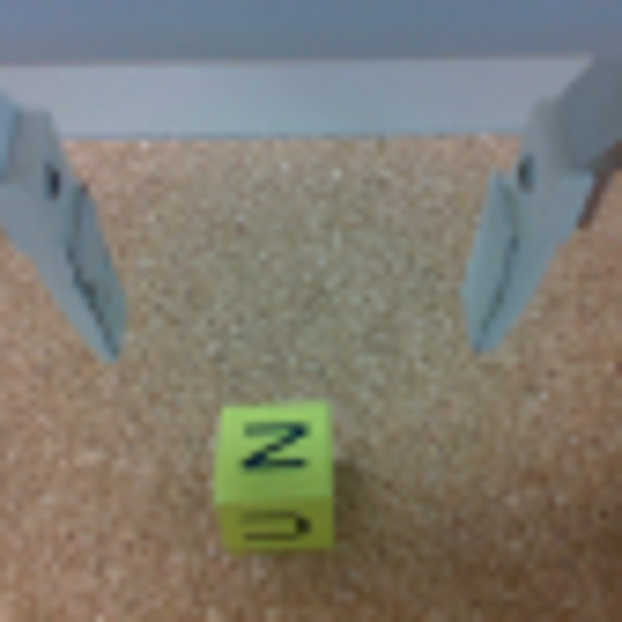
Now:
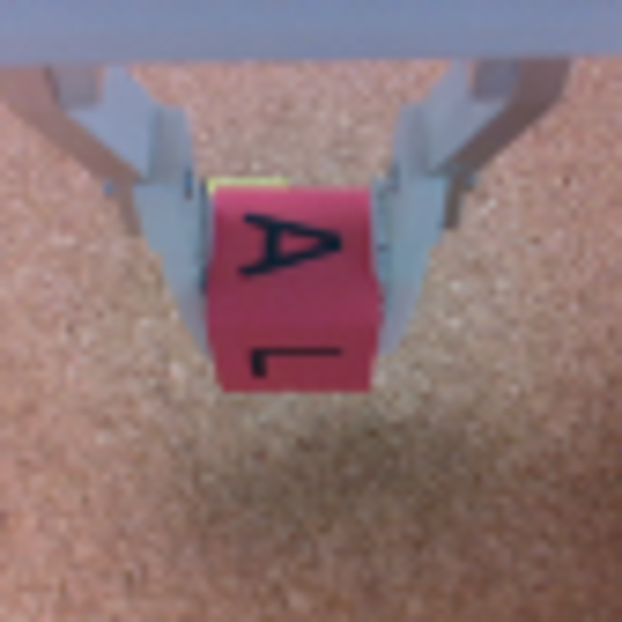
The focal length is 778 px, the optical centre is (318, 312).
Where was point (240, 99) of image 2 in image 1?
[269, 281]
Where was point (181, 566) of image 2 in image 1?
out of view
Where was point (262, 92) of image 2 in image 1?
[292, 271]
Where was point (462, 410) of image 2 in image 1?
out of view
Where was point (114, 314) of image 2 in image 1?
[145, 548]
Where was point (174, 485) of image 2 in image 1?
out of view
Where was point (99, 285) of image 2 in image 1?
[128, 511]
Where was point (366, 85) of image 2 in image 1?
[399, 258]
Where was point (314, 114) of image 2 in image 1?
[347, 295]
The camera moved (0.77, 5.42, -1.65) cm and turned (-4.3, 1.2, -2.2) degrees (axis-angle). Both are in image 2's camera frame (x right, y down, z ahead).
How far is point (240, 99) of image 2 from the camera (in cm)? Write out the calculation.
Same point in image 1: (269, 281)
Lens distortion: small
Without the rotation = (269, 281) rotated by (4.3, -1.2, 2.2) degrees = (255, 220)
Parallax in y = 220 - 99 = 121 px
Pixels from centre = 220 - 312 = -92 px
Depth = (focal length · move down - pixels from centre · move ahead) / parallax = (778 · 5.42 - (-92) · (-1.65)) / 121 = (4216.76 - 151.8) / 121 = 4064.96 / 121 = 33.6 cm
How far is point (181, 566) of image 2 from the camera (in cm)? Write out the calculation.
Same point in image 1: out of view, so can't triangulate
Depth by eye ≈ 22.1 cm
